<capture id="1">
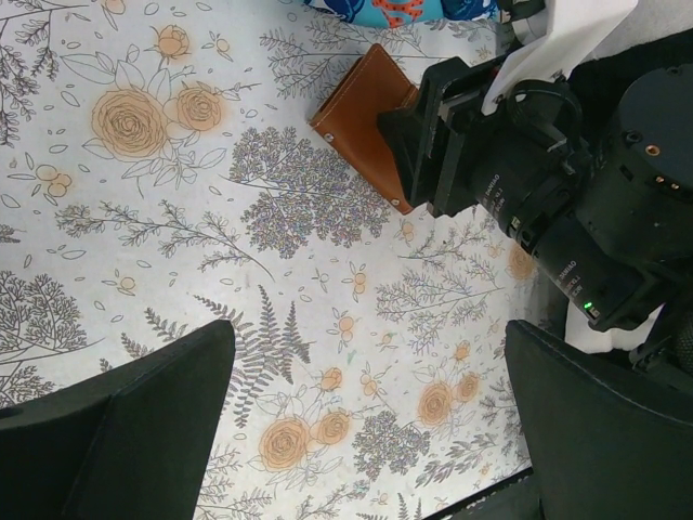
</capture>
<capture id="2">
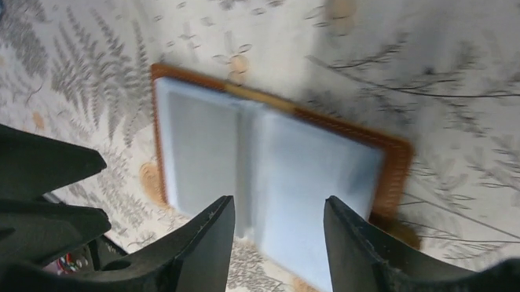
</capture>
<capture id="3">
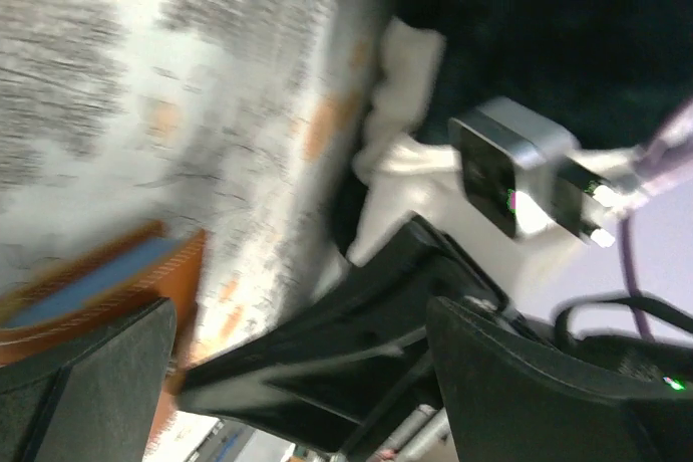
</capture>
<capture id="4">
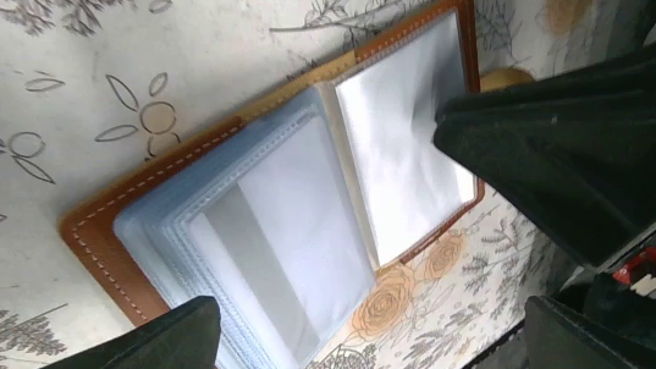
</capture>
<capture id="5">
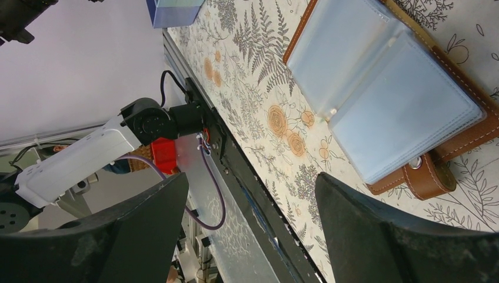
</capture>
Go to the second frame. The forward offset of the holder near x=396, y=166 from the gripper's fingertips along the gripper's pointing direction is 0.5in.
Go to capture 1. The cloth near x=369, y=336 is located 9.1in from the end effector's fingertips.
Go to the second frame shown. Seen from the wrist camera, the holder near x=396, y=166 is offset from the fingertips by 2.0in to the right.
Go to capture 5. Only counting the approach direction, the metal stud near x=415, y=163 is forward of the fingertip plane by 0.6in.
